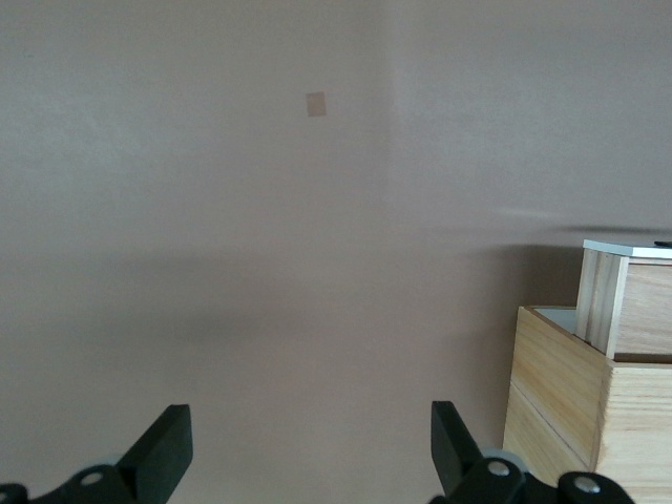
- fingertips to the light-wood cabinet box at pixel (624, 305), forward component along the approach axis only? (in millimeters)
= 267
- what sideways move puts the gripper in line with the light-wood cabinet box at pixel (624, 305)? (in millimeters)
= right: 314
